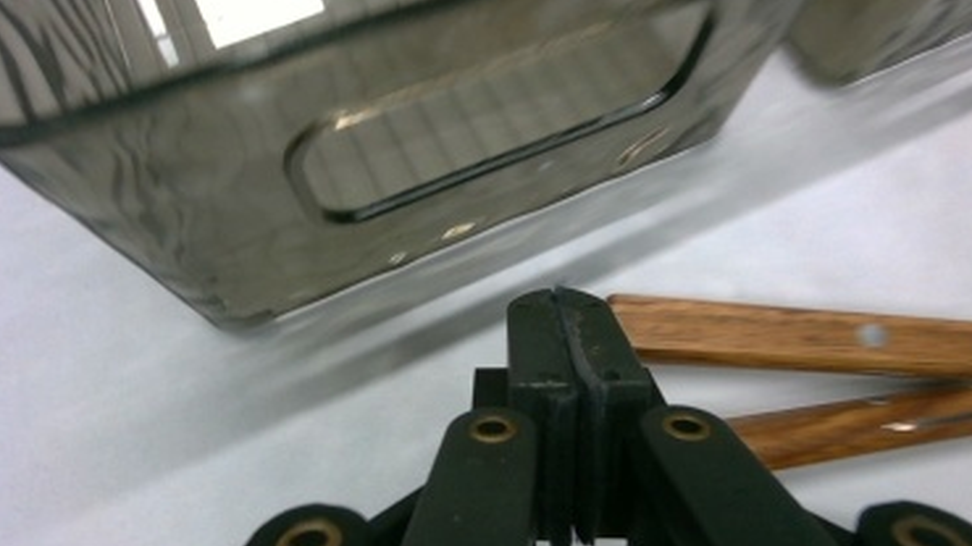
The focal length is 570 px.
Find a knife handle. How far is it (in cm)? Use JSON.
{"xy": [681, 329], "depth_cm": 13.2}
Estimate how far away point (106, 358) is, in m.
0.133
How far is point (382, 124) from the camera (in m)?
0.092
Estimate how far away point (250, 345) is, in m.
0.136
